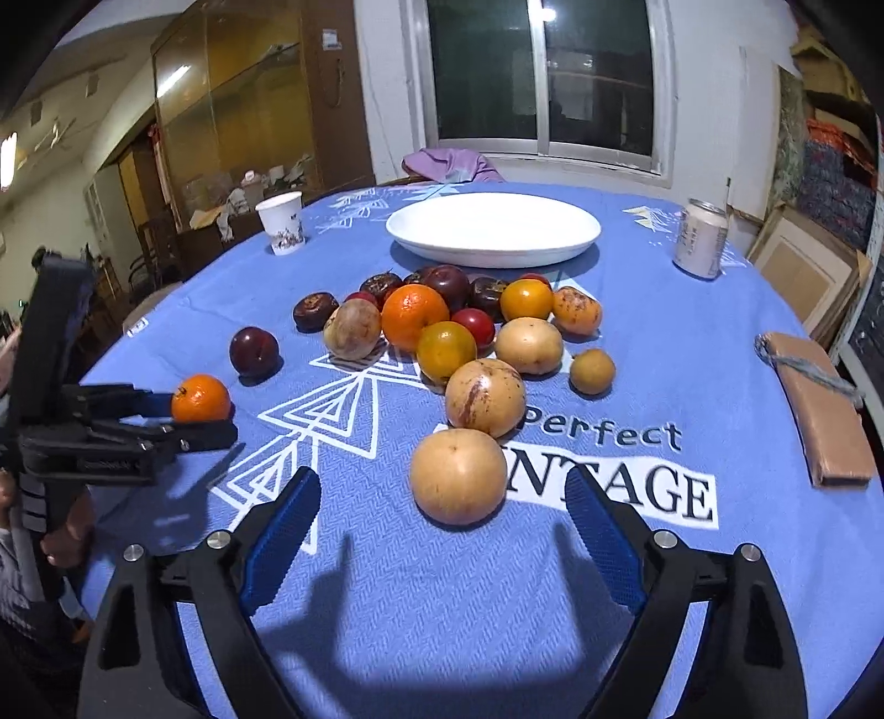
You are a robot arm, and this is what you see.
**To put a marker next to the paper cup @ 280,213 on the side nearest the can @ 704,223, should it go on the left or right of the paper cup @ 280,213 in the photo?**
Right

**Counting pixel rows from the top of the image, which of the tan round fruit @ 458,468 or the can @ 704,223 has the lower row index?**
The can

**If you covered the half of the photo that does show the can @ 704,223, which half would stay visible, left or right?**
Left

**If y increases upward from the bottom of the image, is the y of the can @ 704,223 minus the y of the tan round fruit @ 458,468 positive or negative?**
Positive

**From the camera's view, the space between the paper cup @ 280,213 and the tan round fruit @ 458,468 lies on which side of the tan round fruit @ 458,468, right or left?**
Left

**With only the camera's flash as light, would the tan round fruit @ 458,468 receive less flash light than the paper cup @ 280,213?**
No

